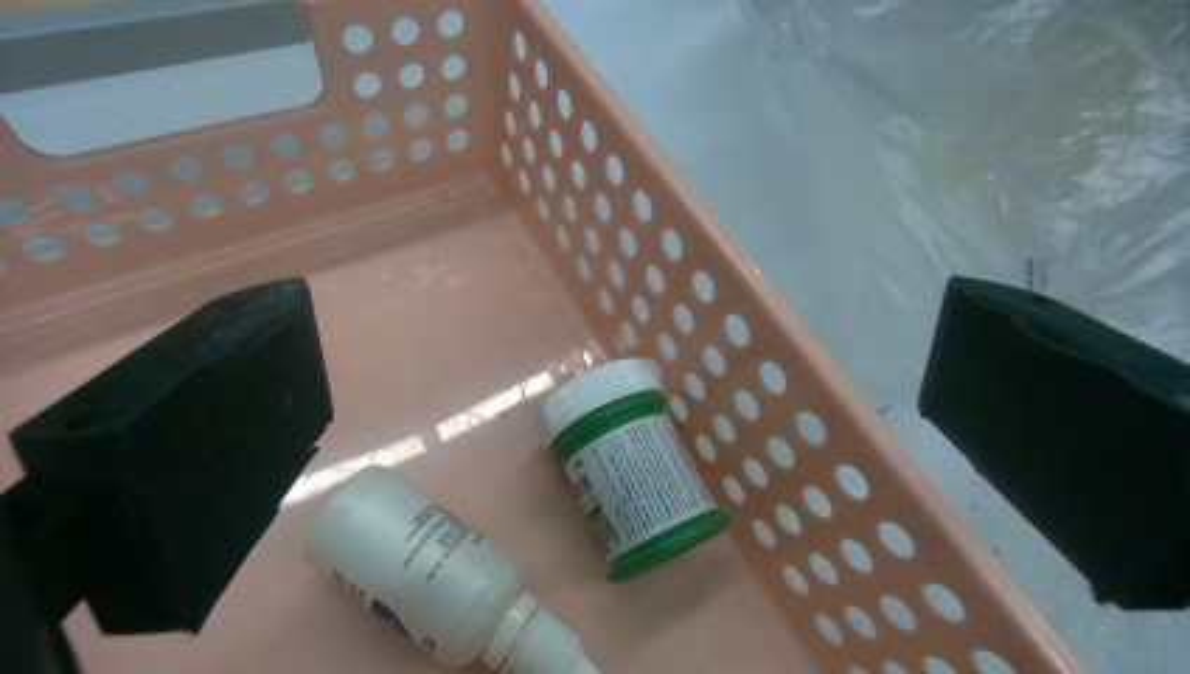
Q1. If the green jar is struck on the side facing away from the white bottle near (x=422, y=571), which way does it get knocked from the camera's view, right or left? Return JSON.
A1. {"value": "left"}

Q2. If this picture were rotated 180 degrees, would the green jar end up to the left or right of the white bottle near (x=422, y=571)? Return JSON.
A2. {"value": "left"}

